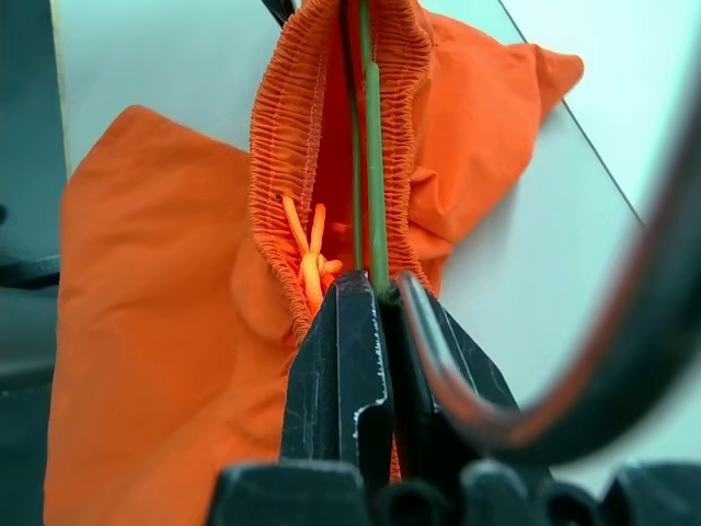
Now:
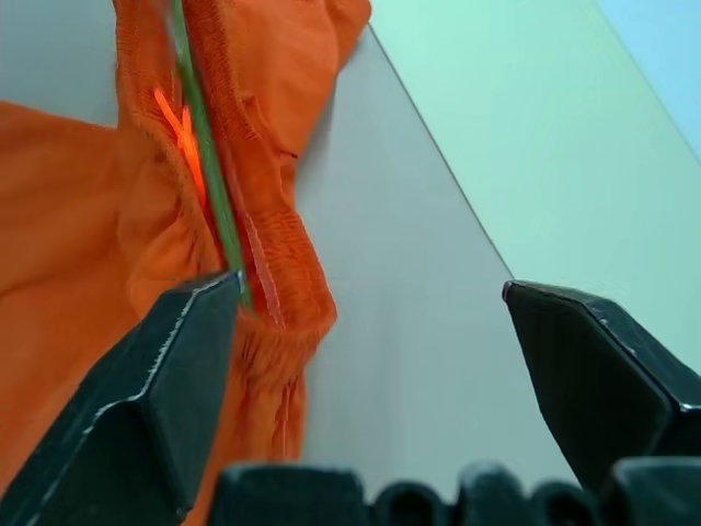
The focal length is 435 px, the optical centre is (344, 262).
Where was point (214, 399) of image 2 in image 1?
on the gripper
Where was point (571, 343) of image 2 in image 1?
on the gripper
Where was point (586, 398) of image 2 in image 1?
on the gripper
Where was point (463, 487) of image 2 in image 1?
on the gripper
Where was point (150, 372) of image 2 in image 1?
on the gripper
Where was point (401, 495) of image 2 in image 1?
on the gripper
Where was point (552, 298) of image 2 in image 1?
on the gripper
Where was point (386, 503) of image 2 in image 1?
on the gripper
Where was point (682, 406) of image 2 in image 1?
on the gripper
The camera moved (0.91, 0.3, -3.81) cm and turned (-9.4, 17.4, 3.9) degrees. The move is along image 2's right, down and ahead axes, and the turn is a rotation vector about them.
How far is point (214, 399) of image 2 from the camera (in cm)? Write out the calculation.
Match in image 1: it moves with the camera, so can't triangulate
Depth by eye ≈ 8.1 cm
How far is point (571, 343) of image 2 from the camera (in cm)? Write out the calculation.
Match in image 1: it moves with the camera, so can't triangulate
Depth by eye ≈ 7.5 cm
